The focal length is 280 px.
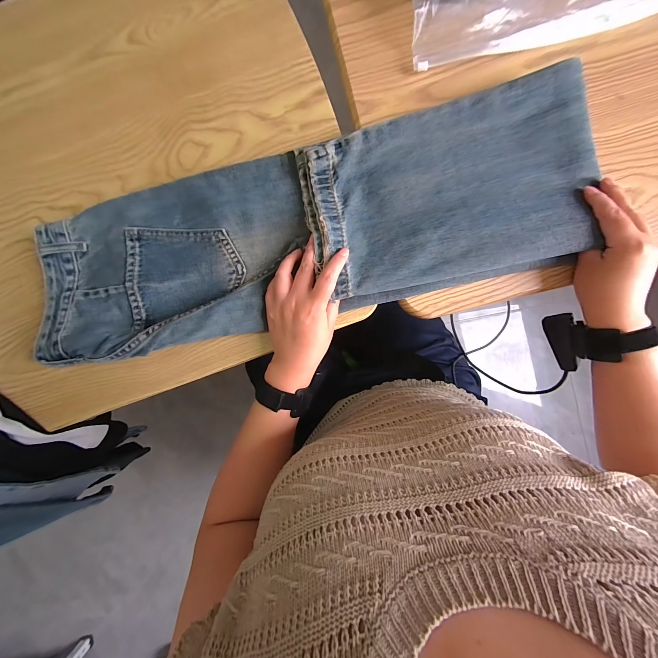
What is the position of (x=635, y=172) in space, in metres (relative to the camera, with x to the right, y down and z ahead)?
(0.362, -0.185, 0.327)

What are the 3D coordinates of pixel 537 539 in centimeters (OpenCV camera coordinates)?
(11.8, 11.9, 15.6)

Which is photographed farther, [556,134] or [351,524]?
[556,134]

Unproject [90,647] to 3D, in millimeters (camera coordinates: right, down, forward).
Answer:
(-921, 1232, 1070)

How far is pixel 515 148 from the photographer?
1.066ft

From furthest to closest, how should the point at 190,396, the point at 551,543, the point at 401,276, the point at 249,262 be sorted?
the point at 190,396 → the point at 249,262 → the point at 401,276 → the point at 551,543

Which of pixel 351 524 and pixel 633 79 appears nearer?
pixel 351 524

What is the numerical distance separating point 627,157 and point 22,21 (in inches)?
31.80

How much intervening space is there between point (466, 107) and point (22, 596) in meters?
2.023

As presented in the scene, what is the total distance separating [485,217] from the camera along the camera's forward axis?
308 mm

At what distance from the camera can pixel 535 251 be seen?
294mm

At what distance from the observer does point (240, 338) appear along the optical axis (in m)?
0.362

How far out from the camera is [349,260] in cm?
31.7

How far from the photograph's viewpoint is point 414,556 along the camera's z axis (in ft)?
0.534

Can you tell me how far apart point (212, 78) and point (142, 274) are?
11.02 inches

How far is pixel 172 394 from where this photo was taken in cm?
108.9

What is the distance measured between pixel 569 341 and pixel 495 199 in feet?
0.648

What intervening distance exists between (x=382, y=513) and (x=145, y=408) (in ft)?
3.749

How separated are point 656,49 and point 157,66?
2.066 ft

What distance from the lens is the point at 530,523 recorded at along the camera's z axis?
164 millimetres

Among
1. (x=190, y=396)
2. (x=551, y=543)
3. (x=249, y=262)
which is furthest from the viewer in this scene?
(x=190, y=396)

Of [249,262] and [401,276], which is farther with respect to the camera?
[249,262]

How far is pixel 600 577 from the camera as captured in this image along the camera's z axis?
0.138m
